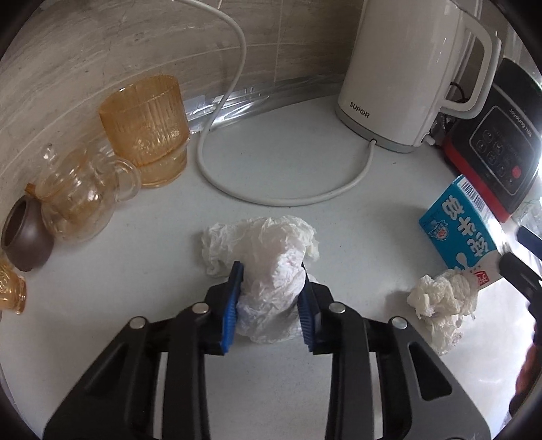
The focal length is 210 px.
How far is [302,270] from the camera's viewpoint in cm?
10.2

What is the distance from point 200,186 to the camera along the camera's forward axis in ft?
0.602

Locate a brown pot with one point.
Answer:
(23,234)

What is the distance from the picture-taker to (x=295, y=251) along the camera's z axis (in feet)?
0.345

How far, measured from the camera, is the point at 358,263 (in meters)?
0.153

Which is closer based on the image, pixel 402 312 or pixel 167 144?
pixel 402 312

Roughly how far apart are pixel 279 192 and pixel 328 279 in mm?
86

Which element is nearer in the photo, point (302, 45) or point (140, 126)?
point (140, 126)

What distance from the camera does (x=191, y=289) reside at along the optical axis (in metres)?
0.134

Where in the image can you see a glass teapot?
[78, 200]

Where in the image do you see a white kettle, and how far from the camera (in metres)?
(406, 78), 0.160 metres

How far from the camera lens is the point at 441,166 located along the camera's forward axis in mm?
249

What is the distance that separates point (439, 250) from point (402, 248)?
0.175 feet

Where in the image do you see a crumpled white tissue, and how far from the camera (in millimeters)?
(267, 247), 110 millimeters

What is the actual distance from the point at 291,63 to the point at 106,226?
0.316 m

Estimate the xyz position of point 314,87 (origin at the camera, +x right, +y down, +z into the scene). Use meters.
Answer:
(0.081, -0.229, 0.299)

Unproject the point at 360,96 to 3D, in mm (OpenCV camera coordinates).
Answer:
(122, -163, 220)

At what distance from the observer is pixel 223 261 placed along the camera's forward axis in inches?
5.33

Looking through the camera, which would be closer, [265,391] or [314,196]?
[265,391]

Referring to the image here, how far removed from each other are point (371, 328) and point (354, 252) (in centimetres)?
9.4

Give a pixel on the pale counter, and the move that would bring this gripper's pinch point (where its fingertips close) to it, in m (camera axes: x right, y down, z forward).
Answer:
(271, 389), offset (0.003, 0.072, -0.029)

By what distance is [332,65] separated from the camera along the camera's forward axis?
0.948 feet
